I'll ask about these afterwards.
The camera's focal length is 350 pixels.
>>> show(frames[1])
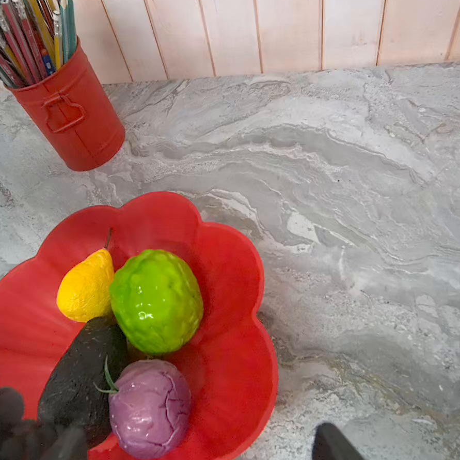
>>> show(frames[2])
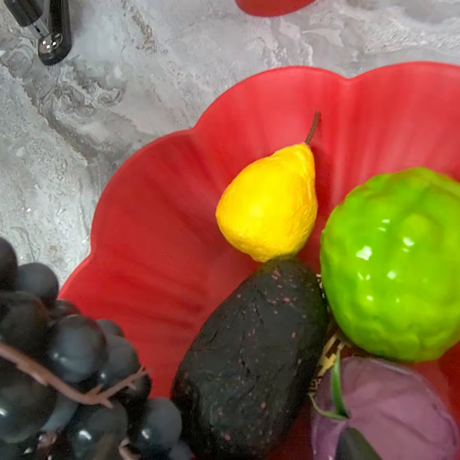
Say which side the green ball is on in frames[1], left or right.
Left.
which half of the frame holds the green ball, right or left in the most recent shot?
Right.
